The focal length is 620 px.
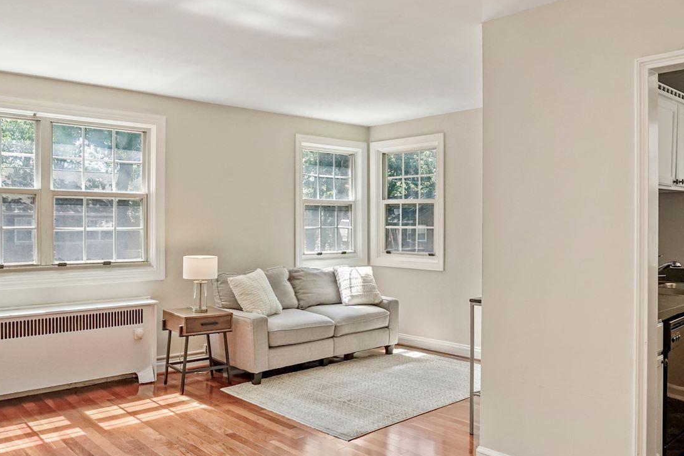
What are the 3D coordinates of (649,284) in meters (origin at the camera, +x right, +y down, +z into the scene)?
(1.40, 0.25, 2.84)

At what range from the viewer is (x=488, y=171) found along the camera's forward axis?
135 inches

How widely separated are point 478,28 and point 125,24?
2.05 m

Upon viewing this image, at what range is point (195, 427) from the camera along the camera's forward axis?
4178 millimetres

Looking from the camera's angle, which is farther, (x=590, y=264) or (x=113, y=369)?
(x=113, y=369)

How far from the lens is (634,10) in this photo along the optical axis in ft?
9.28

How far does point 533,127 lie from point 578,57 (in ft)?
1.33

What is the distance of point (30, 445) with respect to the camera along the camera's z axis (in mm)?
3836

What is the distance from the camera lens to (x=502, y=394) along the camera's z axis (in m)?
3.41

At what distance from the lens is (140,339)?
5208mm

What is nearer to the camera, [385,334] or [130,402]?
[130,402]

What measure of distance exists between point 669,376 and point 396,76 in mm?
2802

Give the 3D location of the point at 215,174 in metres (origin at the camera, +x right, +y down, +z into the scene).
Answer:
(-1.21, -0.52, 5.92)

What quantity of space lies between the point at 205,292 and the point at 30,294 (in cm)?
151

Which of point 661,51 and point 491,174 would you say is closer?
point 661,51

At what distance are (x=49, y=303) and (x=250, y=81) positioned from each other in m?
2.39

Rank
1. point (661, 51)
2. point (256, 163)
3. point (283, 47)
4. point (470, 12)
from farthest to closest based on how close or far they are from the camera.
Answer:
point (256, 163)
point (283, 47)
point (470, 12)
point (661, 51)

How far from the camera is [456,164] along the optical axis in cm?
646

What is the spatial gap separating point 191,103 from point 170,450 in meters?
3.18

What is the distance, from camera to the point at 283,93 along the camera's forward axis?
5.40 meters

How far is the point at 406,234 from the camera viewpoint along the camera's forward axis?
708cm

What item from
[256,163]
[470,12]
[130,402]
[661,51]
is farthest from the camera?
[256,163]

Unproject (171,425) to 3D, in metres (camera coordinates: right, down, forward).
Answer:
(-1.14, 1.31, 4.22)
